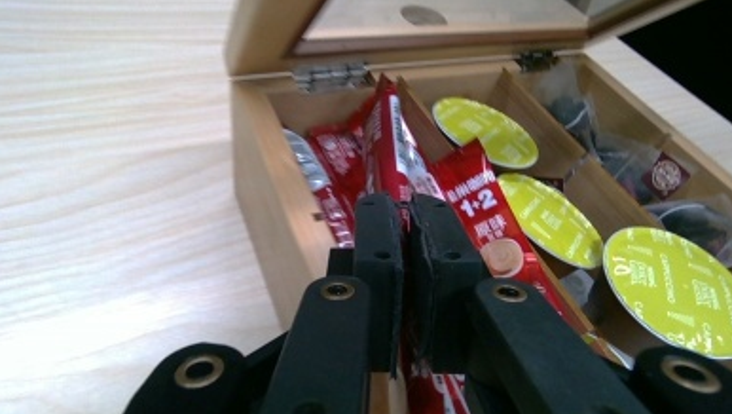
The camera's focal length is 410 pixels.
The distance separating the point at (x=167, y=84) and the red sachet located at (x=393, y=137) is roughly 21.8 cm.
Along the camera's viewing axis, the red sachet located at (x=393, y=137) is 12.3 cm out.
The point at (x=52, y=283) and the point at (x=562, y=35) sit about 29.0 cm from each other.
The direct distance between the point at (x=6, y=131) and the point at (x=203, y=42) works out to 14.4 cm.
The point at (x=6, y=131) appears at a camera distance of 22.5 cm.
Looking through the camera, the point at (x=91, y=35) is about 29.4 cm away.
